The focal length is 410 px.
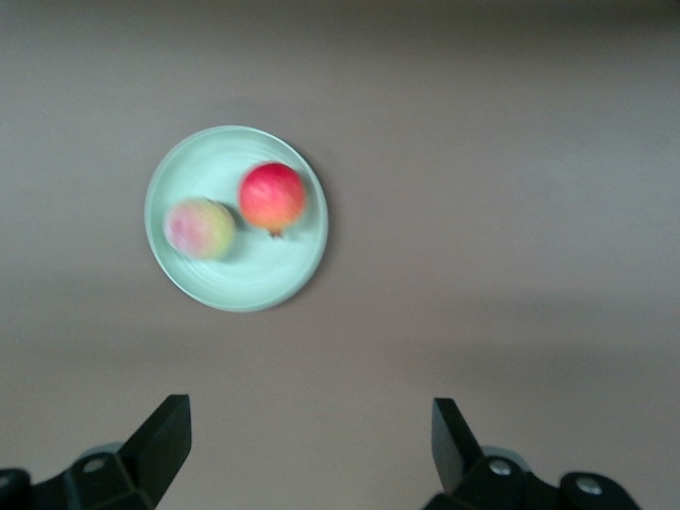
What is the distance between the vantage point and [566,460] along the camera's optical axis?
530mm

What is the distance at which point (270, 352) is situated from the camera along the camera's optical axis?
1.796ft

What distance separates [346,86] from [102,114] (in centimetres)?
32.1

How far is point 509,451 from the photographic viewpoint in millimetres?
535

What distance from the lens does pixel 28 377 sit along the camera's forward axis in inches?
22.71

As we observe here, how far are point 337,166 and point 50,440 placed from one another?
0.563 m

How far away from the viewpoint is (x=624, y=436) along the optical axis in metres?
0.521

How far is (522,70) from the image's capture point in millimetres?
489

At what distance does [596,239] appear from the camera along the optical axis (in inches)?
19.75

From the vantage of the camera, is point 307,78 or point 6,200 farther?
point 6,200

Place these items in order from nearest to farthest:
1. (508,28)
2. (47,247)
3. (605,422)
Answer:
(508,28) < (605,422) < (47,247)

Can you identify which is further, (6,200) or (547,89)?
(6,200)

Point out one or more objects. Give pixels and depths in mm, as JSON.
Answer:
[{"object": "pale green plate", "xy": [250, 271], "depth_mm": 534}, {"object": "red pomegranate", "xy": [271, 197], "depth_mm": 455}, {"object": "pinkish peach", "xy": [199, 230], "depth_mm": 481}]

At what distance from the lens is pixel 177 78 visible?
0.522 meters

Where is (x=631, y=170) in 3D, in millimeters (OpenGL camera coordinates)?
(348, 104, -491)

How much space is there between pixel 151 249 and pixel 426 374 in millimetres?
400

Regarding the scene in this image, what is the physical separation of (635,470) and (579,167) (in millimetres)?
394

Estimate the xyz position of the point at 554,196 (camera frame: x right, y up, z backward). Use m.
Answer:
(0.259, 0.074, -0.501)
